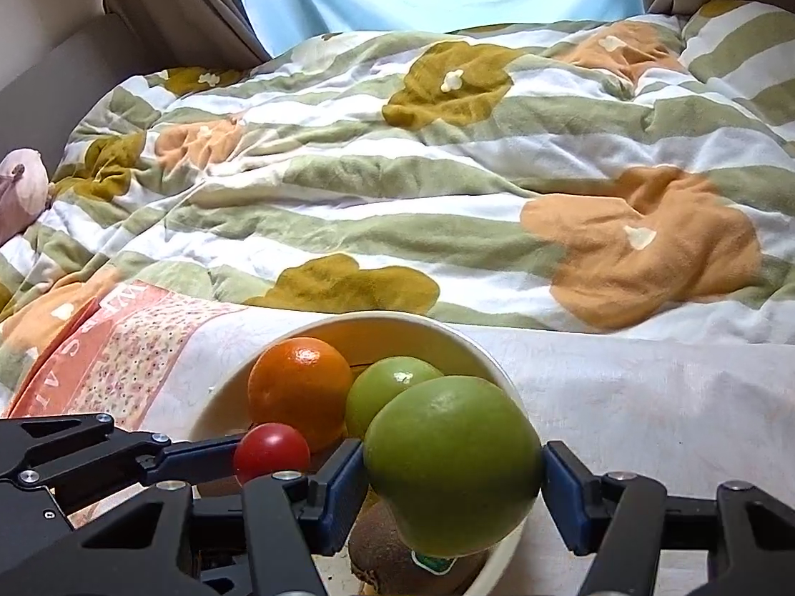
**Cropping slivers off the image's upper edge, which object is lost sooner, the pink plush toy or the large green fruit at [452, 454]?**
the pink plush toy

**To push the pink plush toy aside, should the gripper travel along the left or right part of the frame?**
left

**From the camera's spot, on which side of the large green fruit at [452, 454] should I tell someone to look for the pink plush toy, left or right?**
left

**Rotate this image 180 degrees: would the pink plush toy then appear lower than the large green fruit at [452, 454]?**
yes

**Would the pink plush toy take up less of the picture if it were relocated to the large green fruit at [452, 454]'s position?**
no

